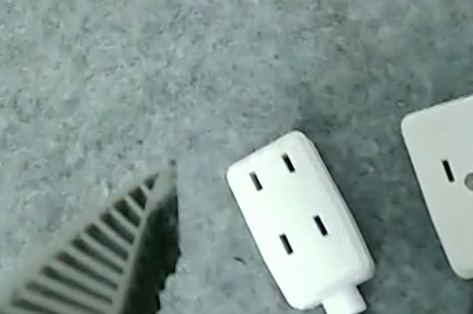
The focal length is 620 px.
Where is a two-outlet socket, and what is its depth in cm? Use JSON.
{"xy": [299, 219], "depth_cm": 18.2}
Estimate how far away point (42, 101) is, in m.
0.24
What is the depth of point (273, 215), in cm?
18.4
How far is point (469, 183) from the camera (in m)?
0.17
